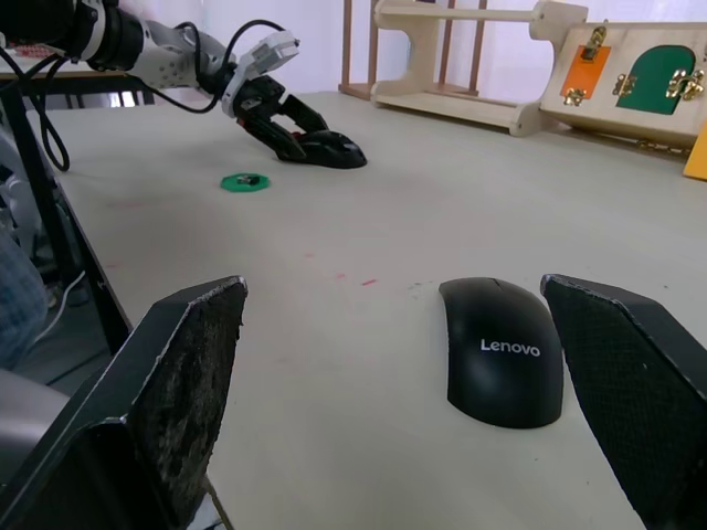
From the camera's point of view, which is nearer: pixel (304, 390) or pixel (297, 165)? -> pixel (304, 390)
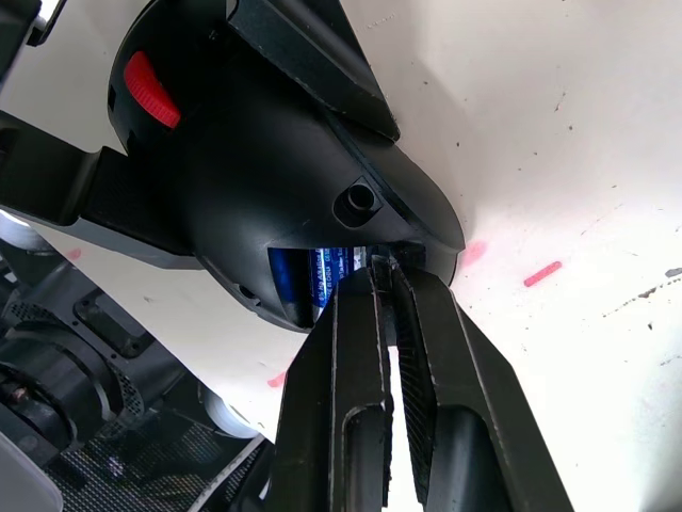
From the camera's point of view, which is nearer: pixel (339, 157) or pixel (570, 264)? -> pixel (339, 157)
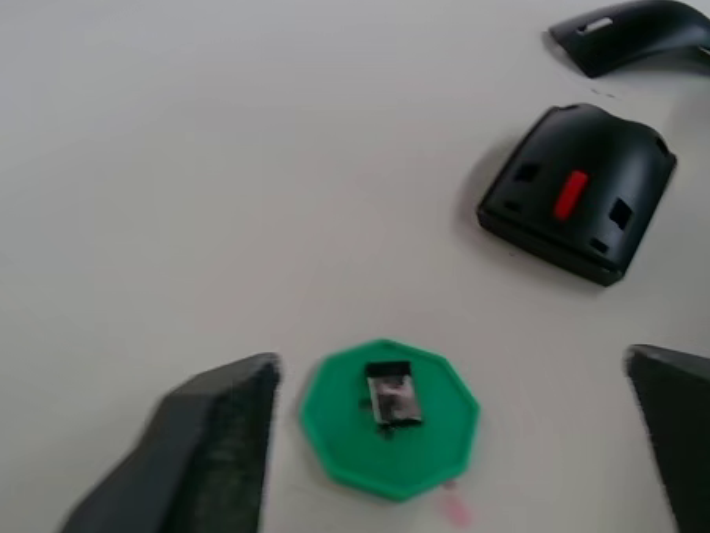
From the camera's point of view, which is nearer: pixel (704, 384) or pixel (621, 205)? -> pixel (704, 384)
